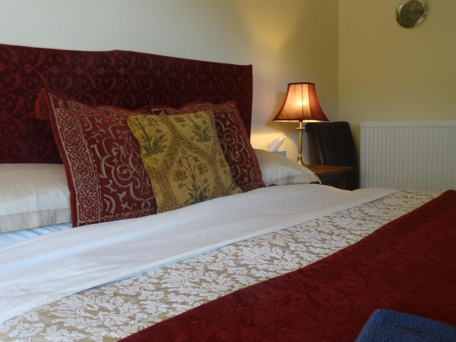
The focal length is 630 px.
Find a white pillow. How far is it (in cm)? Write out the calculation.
Pixel: (282, 169)
Opposite edges: (258, 160), (320, 182)
Size in pixels = √((320 - 258)² + (182 - 160)²) = 66 px
True size ≈ 34.1 cm
Distance = focal length · true size / size in pixels = 630 · 34.1 / 66 = 325.5 cm
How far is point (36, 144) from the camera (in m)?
2.842
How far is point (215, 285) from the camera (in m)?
1.963
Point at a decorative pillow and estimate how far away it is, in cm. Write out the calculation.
Pixel: (100, 161)
Opposite edges: (69, 99), (127, 217)
Size in pixels = √((127 - 69)² + (217 - 99)²) = 131 px
True size ≈ 53.3 cm
Distance = focal length · true size / size in pixels = 630 · 53.3 / 131 = 256.3 cm
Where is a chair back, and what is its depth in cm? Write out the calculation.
Pixel: (335, 148)
Opposite edges: (319, 122), (358, 188)
Size in pixels = √((358 - 319)² + (188 - 122)²) = 77 px
True size ≈ 56.2 cm
Distance = focal length · true size / size in pixels = 630 · 56.2 / 77 = 459.8 cm
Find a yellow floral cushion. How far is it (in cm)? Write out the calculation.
Pixel: (182, 158)
Opposite edges: (147, 115), (215, 197)
Size in pixels = √((215 - 147)² + (197 - 115)²) = 107 px
True size ≈ 45.8 cm
Distance = focal length · true size / size in pixels = 630 · 45.8 / 107 = 269.7 cm
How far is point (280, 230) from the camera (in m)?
2.394
